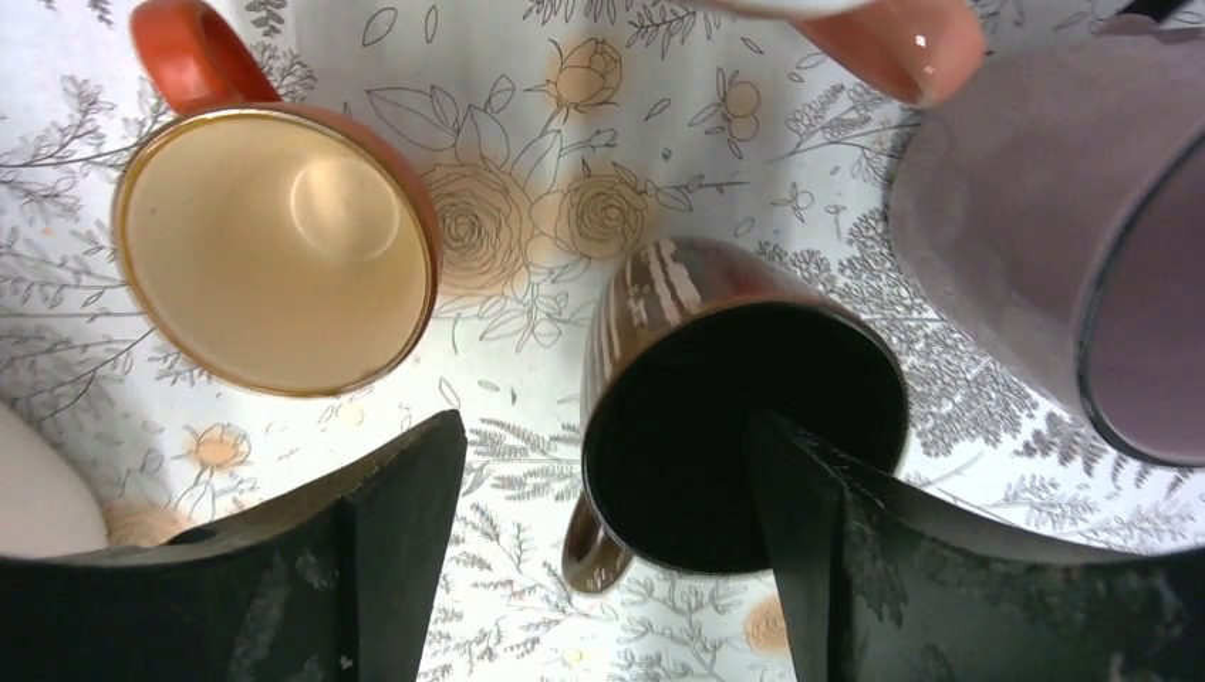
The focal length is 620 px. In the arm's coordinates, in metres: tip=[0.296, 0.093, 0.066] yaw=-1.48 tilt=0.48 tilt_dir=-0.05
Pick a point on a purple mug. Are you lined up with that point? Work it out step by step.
Purple mug: pixel (1066, 228)
Going straight down, the gripper lands at: (605, 423)
Error right in the picture ≈ 0.090 m
Error up in the picture ≈ 0.050 m
Picture right, in the arm's axes = (cos(yaw), sin(yaw)) = (cos(-1.48), sin(-1.48)) = (0.091, -0.996)
Picture up, in the arm's axes = (-sin(yaw), cos(yaw)) = (0.996, 0.091)
Move = error right × picture right + error up × picture up = 0.090 × (0.091, -0.996) + 0.050 × (0.996, 0.091) = (0.058, -0.085) m
Goal = tip + move = (0.296, 0.093) + (0.058, -0.085) = (0.354, 0.008) m
Length of the move = √(0.058² + (-0.085)²) = 0.103 m
Lined up (within 0.02 m)? 0.103 ≥ 0.02, so no
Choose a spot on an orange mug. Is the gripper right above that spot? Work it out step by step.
Orange mug: pixel (276, 247)
Going straight down, the gripper lands at: (605, 423)
Error right in the picture ≈ -0.080 m
Error up in the picture ≈ 0.039 m
Picture right, in the arm's axes = (cos(yaw), sin(yaw)) = (cos(-1.48), sin(-1.48)) = (0.091, -0.996)
Picture up, in the arm's axes = (-sin(yaw), cos(yaw)) = (0.996, 0.091)
Move = error right × picture right + error up × picture up = -0.080 × (0.091, -0.996) + 0.039 × (0.996, 0.091) = (0.032, 0.083) m
Goal = tip + move = (0.296, 0.093) + (0.032, 0.083) = (0.328, 0.176) m
Length of the move = √(0.032² + 0.083²) = 0.089 m
Lined up (within 0.02 m)? 0.089 ≥ 0.02, so no
